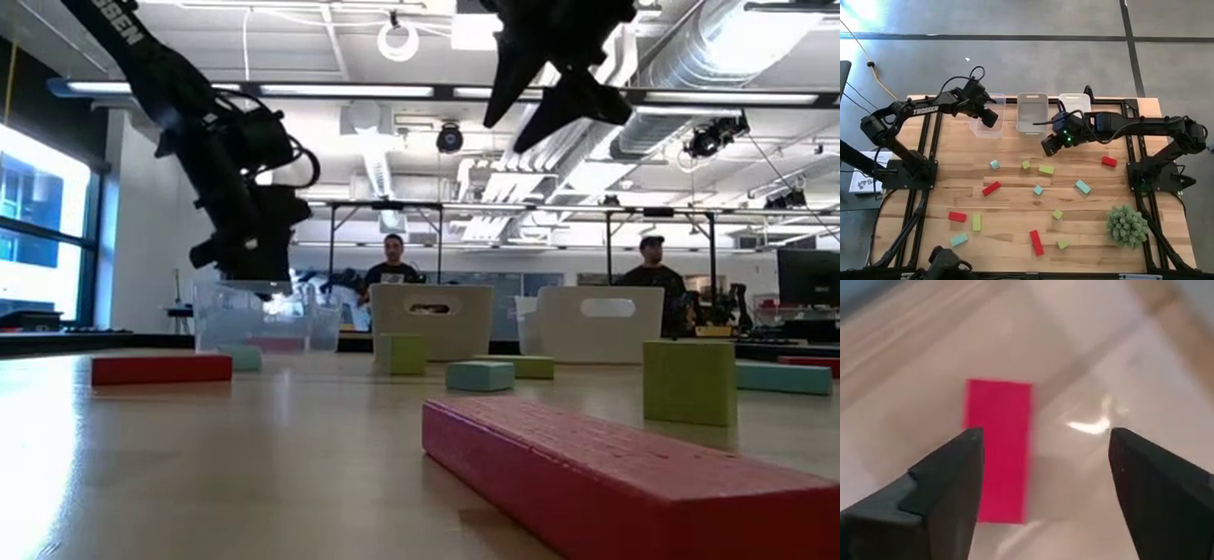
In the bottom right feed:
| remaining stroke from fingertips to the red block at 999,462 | 3.7 cm |
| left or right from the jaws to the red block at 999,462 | left |
